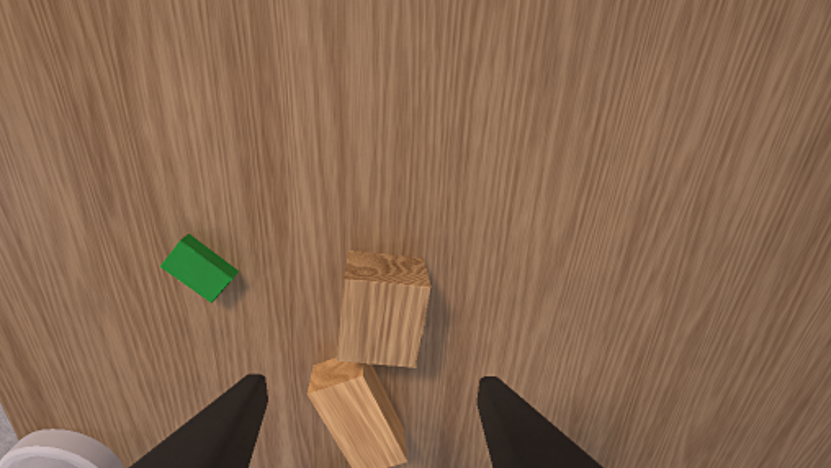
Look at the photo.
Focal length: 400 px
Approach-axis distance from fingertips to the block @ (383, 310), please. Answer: Still 3.9 in.
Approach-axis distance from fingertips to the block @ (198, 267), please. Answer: Still 5.0 in.
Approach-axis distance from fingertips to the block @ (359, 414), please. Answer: Still 4.4 in.
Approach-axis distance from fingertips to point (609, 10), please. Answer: Still 5.7 in.
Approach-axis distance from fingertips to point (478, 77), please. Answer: Still 5.6 in.
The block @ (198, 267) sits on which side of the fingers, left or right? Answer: Left, as far as I can tell.
